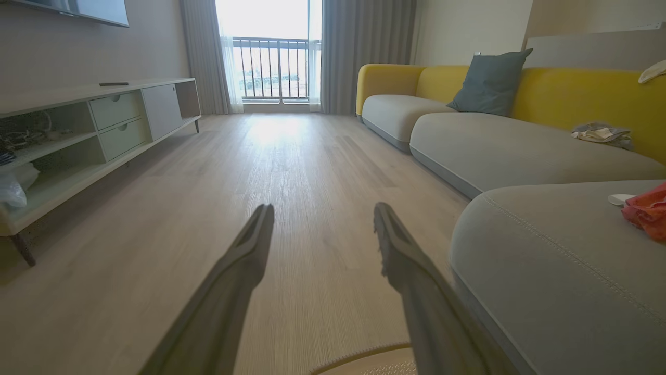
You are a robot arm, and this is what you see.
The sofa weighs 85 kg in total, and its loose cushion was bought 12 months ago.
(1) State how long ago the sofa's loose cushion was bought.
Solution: 12 months ago
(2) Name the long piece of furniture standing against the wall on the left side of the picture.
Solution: A low TV stand
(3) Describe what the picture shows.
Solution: A gripper's two fingers reach out over the wooden floor of a living room, with a low cabinet on the left, a yellow and grey sofa on the right and a bright curtained window at the far end.
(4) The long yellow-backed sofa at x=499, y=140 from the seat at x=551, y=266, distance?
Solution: 79.2 cm.
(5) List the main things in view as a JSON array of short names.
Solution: ["sofa", "cushion", "TV stand", "window", "curtains", "railing", "wooden floor", "red cloth", "gripper fingers"]
